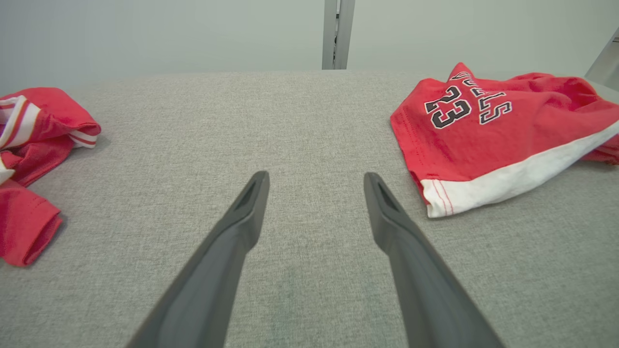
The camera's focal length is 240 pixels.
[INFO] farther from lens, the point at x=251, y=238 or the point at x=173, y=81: the point at x=173, y=81
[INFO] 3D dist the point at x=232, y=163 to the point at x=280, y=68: 52.9 cm
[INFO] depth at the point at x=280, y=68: 66.0 cm
